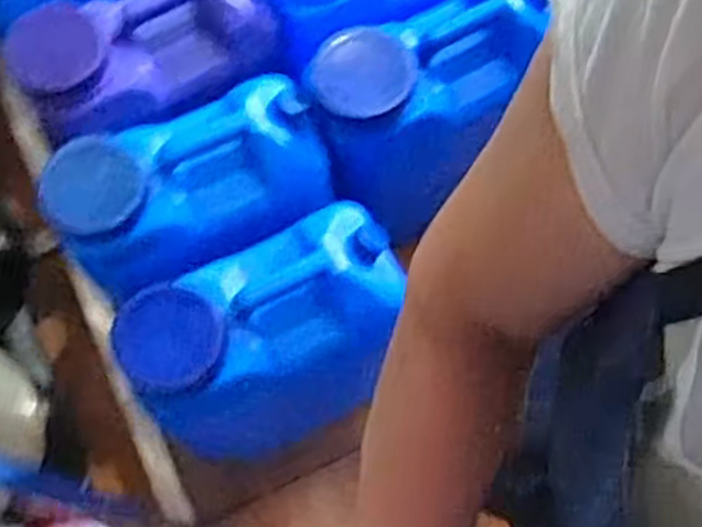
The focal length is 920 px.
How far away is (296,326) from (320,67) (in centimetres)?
30.7

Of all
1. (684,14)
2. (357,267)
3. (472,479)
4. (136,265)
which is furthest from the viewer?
(136,265)

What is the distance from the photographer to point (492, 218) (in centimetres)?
37.9

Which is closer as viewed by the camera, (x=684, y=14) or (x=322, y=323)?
(x=684, y=14)

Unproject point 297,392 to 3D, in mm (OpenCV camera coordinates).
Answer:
(-67, 163, 1169)

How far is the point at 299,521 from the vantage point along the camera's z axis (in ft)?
4.46

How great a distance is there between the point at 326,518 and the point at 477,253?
41.52 inches

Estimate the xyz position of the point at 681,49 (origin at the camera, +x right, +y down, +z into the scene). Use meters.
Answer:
(0.080, -0.052, 0.223)

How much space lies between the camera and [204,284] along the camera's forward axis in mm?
1059

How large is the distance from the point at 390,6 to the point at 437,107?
17.9 cm

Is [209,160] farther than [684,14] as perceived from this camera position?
Yes

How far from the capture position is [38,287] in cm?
134.9

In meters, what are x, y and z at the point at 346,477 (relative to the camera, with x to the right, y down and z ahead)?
(-0.007, 0.317, 1.362)

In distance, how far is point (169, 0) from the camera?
3.790 ft

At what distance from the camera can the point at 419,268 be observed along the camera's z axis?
399 mm

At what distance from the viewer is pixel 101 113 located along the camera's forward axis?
1182mm

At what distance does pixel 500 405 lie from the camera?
1.419 ft

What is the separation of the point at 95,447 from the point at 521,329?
1.09 meters

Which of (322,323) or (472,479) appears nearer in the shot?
(472,479)

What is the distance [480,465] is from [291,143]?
0.72 metres

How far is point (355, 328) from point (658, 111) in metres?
0.86

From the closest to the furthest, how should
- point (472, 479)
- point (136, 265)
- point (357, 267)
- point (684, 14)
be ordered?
point (684, 14), point (472, 479), point (357, 267), point (136, 265)

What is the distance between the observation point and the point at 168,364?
39.60 inches
